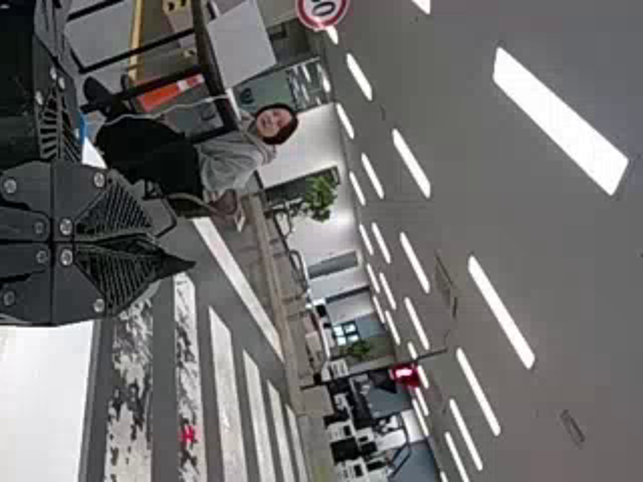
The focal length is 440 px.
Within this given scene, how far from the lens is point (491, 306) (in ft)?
16.076

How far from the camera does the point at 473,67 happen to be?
12.190ft

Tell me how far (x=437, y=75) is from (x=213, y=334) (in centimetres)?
334.4

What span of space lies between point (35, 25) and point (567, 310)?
388.8 cm

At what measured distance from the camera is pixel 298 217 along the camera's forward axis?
8.698 meters

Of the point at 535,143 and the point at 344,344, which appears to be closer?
the point at 535,143

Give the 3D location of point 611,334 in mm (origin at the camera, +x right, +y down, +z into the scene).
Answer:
(1919, 621, 3036)

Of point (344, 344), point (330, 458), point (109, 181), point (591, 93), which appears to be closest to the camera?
point (109, 181)

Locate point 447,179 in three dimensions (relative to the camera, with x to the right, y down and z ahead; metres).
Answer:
(1.425, -0.705, 5.121)

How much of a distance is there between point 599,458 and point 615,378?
40.42 inches

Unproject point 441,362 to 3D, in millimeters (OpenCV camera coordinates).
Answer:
(2060, 2119, 7775)

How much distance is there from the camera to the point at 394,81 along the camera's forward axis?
5.854m

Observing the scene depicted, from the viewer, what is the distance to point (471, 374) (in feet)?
21.141

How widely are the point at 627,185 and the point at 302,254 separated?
272.59 inches

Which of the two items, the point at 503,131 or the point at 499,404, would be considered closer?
the point at 503,131

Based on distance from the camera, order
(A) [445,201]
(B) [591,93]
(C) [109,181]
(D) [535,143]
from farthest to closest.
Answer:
1. (A) [445,201]
2. (D) [535,143]
3. (B) [591,93]
4. (C) [109,181]

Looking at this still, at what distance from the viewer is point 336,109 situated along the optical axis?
350.73 inches

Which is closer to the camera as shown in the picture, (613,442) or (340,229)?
(613,442)

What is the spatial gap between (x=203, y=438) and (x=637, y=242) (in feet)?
9.429

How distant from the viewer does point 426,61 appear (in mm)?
4677

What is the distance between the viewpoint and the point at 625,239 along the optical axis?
103.16 inches

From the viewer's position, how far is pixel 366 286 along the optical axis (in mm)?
9995

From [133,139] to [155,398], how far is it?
144.4 centimetres
